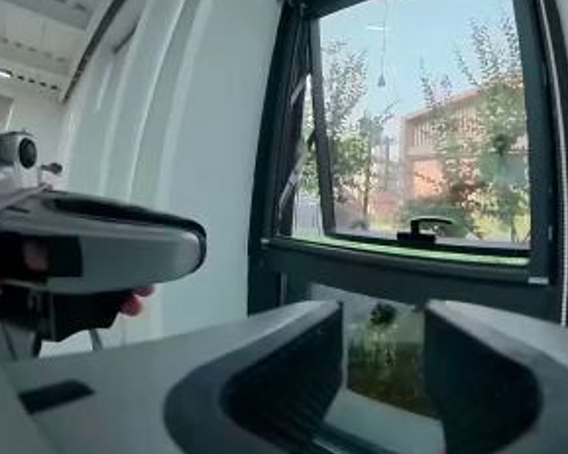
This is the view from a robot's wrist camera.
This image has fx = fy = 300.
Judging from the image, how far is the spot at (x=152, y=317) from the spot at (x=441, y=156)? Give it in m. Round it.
0.83 m.
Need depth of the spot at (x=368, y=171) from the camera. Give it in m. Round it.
0.85 m.
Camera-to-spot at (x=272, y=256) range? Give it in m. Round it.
0.86 m.
